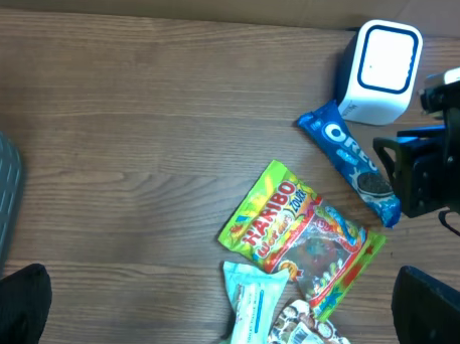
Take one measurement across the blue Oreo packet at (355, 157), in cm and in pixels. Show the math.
Real span ≈ 17.4 cm
Edges: (315, 110), (400, 210)
Apparent span = √((400 - 315)² + (210 - 110)²) = 131 px
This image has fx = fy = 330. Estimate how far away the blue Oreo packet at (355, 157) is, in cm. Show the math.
Depth = focal length · real span / apparent span = 330 · 17.4 / 131 = 43.8 cm
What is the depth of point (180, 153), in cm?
47.3
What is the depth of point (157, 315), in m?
0.423
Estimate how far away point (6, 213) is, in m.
0.392
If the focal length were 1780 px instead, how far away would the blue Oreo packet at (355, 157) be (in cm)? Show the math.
Depth = focal length · real span / apparent span = 1780 · 17.4 / 131 = 236.4 cm
